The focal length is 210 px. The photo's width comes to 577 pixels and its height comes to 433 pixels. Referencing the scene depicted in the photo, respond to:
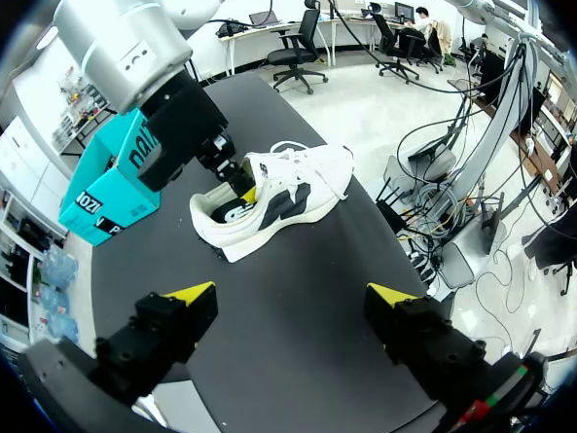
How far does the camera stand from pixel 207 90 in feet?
2.329

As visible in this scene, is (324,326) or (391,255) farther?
(391,255)

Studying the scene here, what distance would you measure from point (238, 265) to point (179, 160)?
7.90 inches

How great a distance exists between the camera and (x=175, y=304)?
0.066m

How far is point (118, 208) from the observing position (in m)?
0.342

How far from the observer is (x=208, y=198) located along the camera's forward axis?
11.56 inches

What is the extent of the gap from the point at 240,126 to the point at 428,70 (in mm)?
3958

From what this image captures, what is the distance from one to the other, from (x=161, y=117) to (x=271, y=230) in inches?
9.27

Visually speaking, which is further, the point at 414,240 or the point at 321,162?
the point at 414,240

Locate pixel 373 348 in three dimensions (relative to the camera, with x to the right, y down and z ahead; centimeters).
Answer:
(12.2, 19.1, 23.2)

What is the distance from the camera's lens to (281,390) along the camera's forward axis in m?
0.217

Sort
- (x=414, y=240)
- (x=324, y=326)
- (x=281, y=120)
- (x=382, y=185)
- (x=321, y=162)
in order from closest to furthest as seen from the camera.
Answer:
(x=324, y=326)
(x=321, y=162)
(x=281, y=120)
(x=414, y=240)
(x=382, y=185)

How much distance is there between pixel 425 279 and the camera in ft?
2.556

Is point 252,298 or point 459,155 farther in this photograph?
point 459,155

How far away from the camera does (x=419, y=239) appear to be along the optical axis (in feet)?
2.924

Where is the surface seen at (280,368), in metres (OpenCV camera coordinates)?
(-0.011, 0.218, 0.236)

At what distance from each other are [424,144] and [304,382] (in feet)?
4.119

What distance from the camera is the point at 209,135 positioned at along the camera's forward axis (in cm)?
17.9

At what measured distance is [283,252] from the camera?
0.324 m

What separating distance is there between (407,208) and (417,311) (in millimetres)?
1114

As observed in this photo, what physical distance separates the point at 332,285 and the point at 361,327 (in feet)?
0.259

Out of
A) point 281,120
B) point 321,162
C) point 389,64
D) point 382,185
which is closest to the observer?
point 321,162

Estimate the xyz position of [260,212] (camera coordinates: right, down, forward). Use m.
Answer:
(-0.039, -0.005, 0.280)
